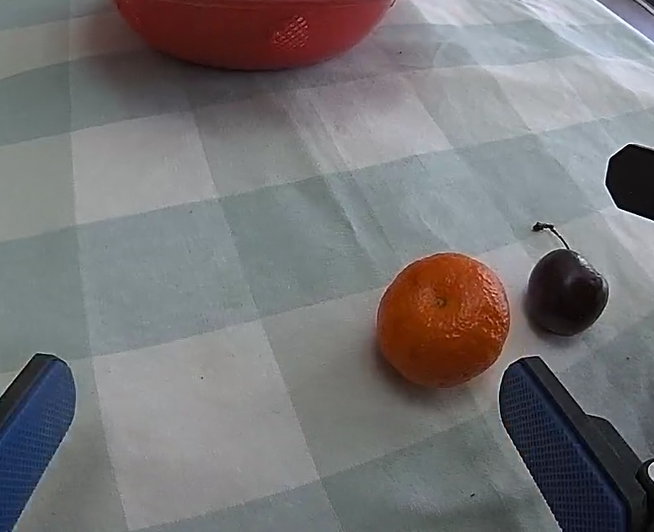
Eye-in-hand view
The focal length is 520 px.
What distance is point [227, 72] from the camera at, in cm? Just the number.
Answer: 23.3
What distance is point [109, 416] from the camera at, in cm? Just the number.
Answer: 13.4
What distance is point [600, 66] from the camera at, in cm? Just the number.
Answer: 29.5
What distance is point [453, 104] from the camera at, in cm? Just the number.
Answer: 24.3
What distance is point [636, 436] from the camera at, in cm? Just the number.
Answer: 15.1
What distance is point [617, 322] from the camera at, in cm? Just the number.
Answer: 18.0
